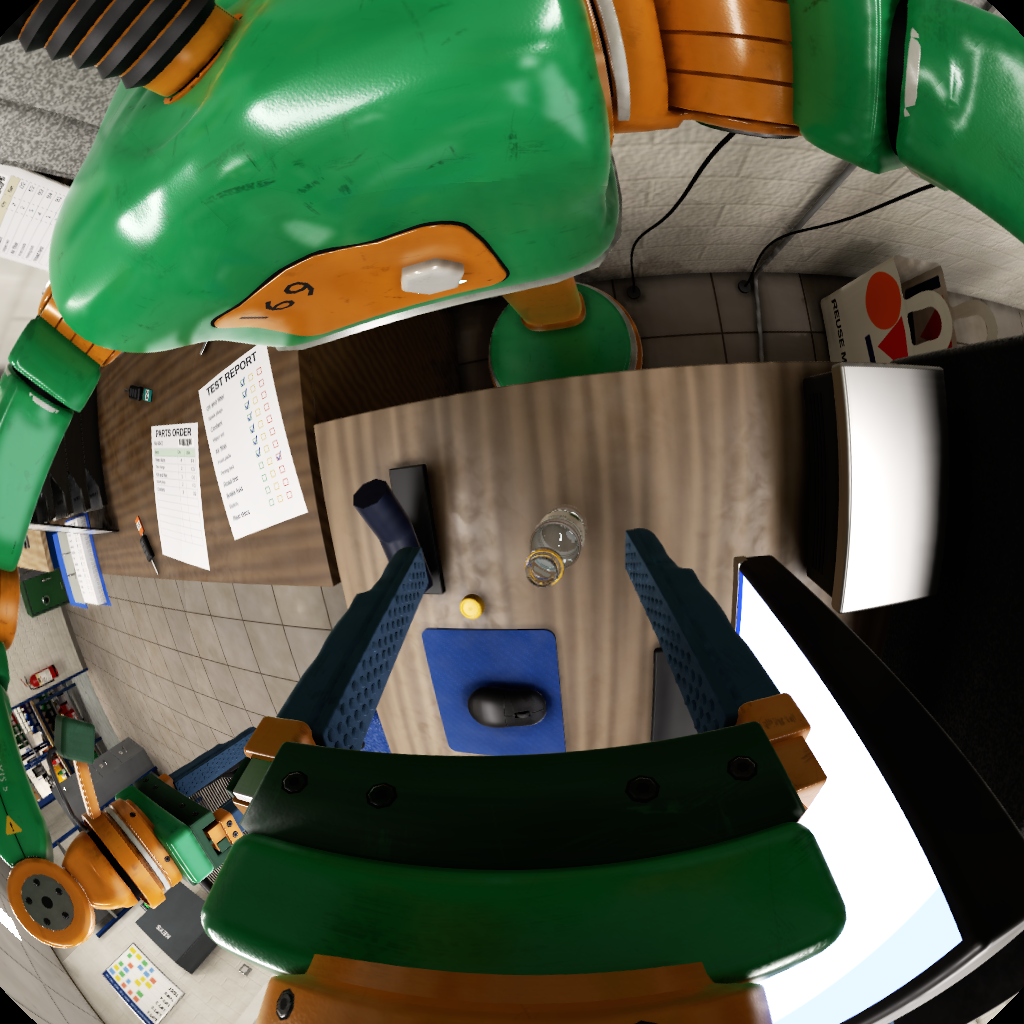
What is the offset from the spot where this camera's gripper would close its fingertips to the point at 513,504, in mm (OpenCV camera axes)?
(-3, -27, 336)

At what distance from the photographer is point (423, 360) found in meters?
0.99

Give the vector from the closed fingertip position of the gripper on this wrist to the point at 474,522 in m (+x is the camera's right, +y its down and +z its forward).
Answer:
(-0.051, -0.005, 0.352)

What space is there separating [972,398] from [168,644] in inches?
134.85

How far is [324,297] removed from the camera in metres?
0.17

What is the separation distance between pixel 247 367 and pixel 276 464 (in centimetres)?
18.1

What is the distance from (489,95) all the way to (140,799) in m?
0.37

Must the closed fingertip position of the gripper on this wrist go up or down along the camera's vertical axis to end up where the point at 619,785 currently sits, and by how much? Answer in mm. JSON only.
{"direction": "down", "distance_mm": 20}

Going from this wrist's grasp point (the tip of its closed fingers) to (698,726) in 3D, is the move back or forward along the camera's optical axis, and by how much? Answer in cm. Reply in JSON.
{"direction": "back", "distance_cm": 8.6}

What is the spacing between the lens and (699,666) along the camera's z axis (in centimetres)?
8.4

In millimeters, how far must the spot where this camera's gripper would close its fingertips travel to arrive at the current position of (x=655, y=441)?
337

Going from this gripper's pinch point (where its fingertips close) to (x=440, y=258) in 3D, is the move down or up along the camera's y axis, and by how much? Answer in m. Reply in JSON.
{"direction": "up", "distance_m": 0.127}

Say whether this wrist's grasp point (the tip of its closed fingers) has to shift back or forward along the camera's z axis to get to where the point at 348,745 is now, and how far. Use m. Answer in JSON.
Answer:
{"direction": "back", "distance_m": 0.086}

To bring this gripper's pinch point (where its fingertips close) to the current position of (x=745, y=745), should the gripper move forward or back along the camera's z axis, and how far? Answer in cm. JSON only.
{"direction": "back", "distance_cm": 11.7}

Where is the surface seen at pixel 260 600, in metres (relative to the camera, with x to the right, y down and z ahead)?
(-1.142, 0.402, 1.649)

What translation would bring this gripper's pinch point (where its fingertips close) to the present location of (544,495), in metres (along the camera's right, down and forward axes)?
(0.033, -0.038, 0.325)

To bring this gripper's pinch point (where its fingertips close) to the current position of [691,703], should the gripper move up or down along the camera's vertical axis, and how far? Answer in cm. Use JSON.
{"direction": "down", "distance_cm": 2.7}

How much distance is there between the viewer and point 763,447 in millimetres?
419

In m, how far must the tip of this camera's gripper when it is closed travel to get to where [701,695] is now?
0.10

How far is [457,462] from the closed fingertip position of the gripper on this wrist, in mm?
359
